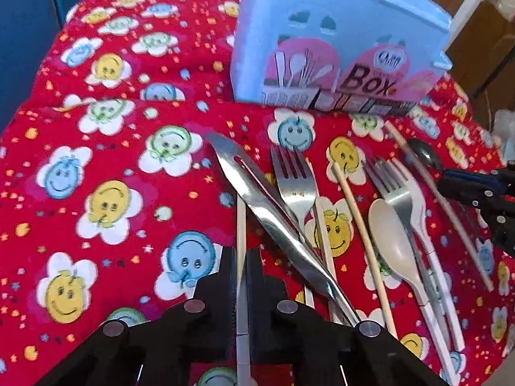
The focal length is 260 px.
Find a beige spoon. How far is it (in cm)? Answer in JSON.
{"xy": [394, 232], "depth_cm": 14.9}
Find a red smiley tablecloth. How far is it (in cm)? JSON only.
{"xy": [92, 193], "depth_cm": 13.7}
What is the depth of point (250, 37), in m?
0.147
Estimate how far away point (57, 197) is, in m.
0.131
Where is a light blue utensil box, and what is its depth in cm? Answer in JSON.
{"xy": [339, 53], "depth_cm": 14.7}
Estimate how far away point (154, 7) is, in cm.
23.7
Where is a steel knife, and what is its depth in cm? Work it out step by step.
Position in the image: (267, 210)
Endpoints: (270, 236), (293, 220)
Size in pixels = √((293 − 270)² + (236 − 220)²) = 28 px
True size ≈ 1.5 cm
Depth = focal length × true size / size in pixels = 260 × 1.5 / 28 = 13.9 cm
